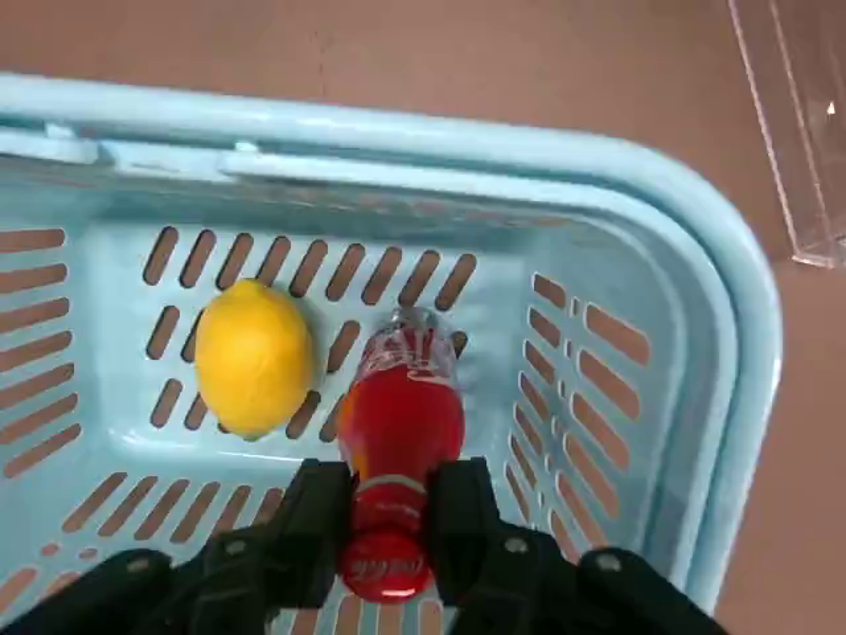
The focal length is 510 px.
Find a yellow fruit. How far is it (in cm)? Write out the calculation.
Pixel: (253, 357)
Endpoints: (218, 297), (290, 418)
Apparent span = sqrt((290 - 218)^2 + (418 - 297)^2) = 141 px
Actual span: about 7.5 cm
Depth = focal length * actual span / apparent span = 510 * 7.5 / 141 = 27.1 cm
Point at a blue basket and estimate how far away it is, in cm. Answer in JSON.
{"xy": [725, 285], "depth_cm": 12.7}
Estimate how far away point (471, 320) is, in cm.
30.8
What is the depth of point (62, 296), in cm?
28.1
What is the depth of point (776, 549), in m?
0.35
